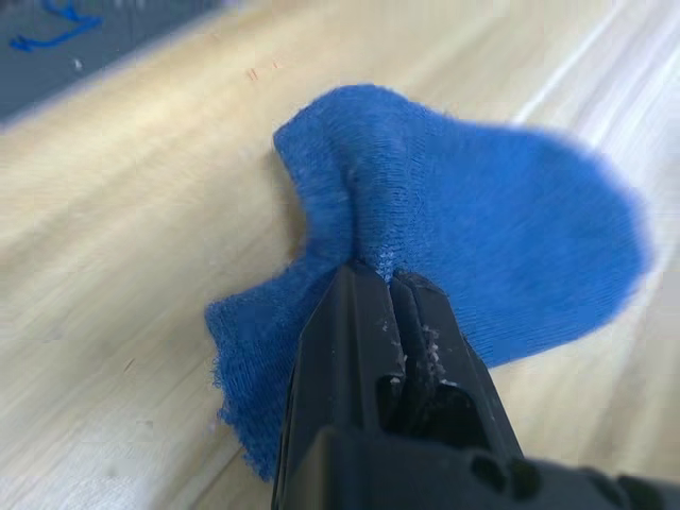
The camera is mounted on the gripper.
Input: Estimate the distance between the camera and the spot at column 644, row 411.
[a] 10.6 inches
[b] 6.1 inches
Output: b
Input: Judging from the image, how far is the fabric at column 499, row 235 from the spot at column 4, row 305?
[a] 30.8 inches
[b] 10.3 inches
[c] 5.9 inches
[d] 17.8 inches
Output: c
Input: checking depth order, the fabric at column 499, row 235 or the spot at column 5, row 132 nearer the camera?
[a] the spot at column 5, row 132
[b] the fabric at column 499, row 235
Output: b
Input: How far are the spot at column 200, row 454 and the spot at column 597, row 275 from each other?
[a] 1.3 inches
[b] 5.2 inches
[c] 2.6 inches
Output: b
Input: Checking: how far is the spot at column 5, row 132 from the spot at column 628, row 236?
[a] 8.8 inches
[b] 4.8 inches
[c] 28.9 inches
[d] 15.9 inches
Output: a
